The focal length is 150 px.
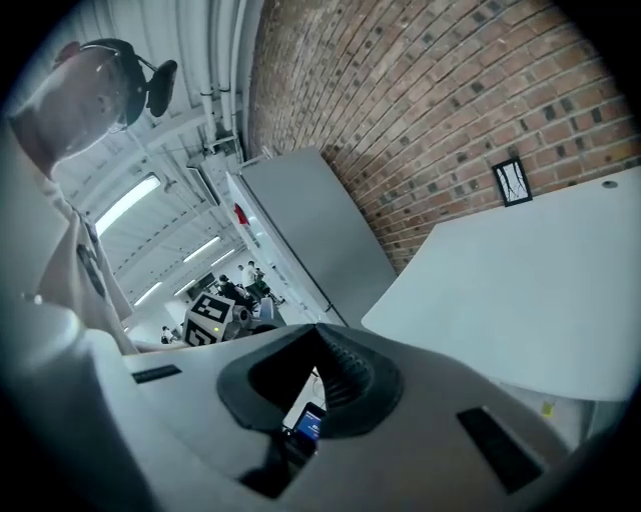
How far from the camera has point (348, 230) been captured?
0.855m

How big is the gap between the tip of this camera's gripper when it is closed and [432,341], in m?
0.283

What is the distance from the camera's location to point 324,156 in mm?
937

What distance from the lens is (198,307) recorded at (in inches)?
7.53

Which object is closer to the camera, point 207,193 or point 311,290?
point 311,290

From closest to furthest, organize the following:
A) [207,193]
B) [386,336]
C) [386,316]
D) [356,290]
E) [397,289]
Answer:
[386,336], [386,316], [397,289], [356,290], [207,193]

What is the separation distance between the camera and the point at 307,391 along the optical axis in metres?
1.006

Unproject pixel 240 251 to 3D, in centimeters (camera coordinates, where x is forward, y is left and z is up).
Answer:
(434.5, 238.7, -0.9)

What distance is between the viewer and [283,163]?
75.9 cm

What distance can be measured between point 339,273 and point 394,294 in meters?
0.385

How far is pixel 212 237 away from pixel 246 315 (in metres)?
4.965

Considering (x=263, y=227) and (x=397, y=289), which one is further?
(x=263, y=227)

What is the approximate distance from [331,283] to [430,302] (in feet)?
1.663

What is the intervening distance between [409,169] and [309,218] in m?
0.538

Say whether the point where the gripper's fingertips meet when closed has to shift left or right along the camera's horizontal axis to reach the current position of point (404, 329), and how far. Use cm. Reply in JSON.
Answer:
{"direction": "right", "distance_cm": 20.2}

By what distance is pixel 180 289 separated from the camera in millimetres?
3506

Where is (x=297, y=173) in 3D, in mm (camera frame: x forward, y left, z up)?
(784, 116, 432)

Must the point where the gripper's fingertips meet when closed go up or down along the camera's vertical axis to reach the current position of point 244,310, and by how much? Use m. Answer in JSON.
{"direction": "down", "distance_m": 0.052}

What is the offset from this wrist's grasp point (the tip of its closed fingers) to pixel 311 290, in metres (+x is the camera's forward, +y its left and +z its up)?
(0.625, 0.027, -0.141)

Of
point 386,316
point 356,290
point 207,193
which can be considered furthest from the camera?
point 207,193

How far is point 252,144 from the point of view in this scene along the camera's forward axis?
160.6cm

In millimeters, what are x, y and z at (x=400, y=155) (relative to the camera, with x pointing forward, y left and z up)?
(580, -372, 440)

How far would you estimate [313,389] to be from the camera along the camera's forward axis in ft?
3.266

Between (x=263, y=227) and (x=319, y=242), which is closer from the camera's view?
(x=263, y=227)

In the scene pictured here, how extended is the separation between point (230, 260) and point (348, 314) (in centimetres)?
442.8

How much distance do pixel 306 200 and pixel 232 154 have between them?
1798mm

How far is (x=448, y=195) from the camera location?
51.5 centimetres
